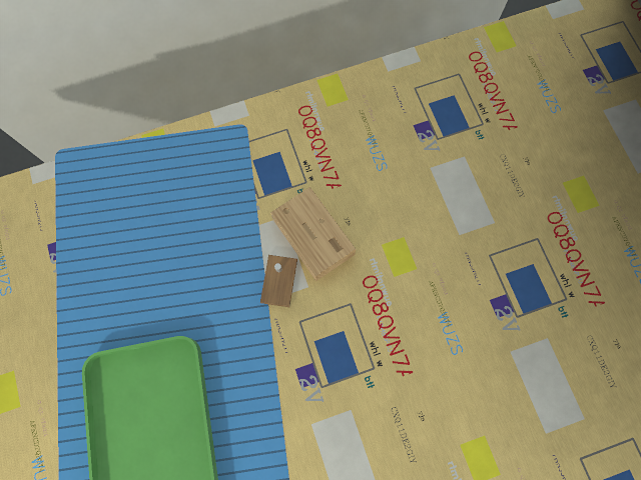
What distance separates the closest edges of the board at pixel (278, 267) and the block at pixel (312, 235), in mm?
4
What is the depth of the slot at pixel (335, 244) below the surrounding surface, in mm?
6
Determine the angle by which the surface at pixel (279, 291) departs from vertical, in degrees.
90
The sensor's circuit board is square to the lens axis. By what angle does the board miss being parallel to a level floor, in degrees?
15
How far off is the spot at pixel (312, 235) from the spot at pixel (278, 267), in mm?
61
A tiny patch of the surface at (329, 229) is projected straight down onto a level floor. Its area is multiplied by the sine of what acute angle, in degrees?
90
